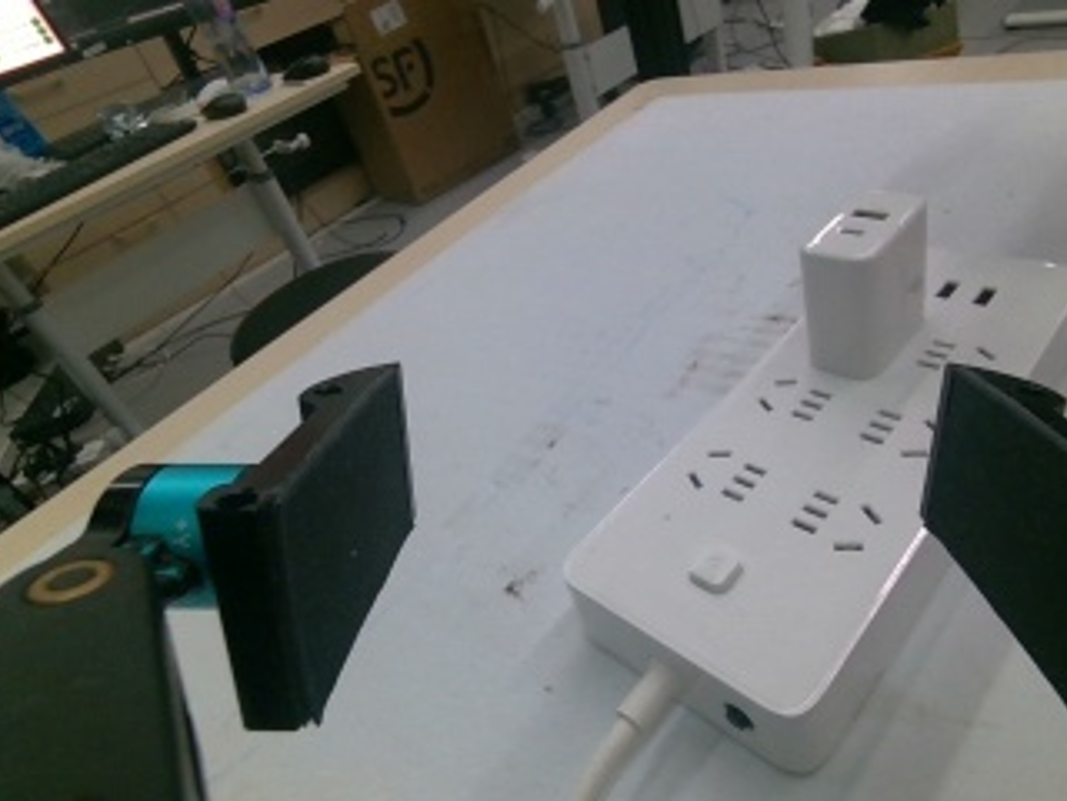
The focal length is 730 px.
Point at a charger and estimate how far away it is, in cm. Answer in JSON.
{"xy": [865, 285], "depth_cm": 23.4}
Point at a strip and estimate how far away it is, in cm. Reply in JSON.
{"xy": [805, 552], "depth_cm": 20.6}
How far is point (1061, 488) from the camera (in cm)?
7.7
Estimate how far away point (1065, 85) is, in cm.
48.1
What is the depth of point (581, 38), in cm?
219.0
